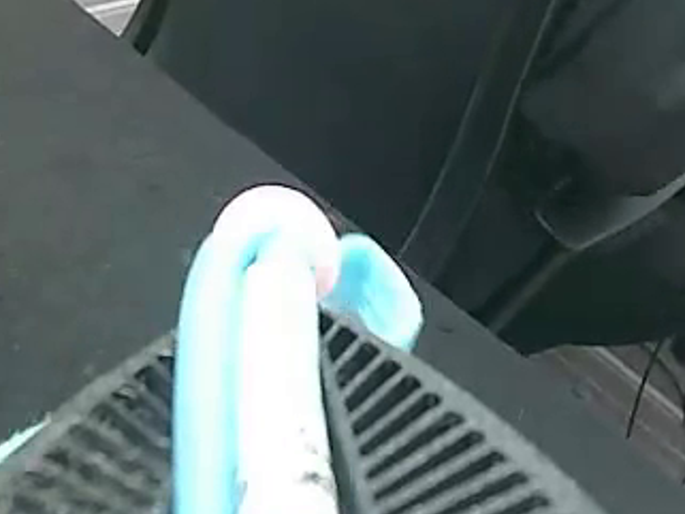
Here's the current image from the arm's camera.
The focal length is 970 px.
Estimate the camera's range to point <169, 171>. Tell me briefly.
Maybe 0.526 metres.
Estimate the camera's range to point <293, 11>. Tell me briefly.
Maybe 0.749 metres.
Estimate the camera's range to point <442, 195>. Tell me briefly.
Maybe 0.763 metres.
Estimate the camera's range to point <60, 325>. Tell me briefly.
Maybe 0.435 metres.
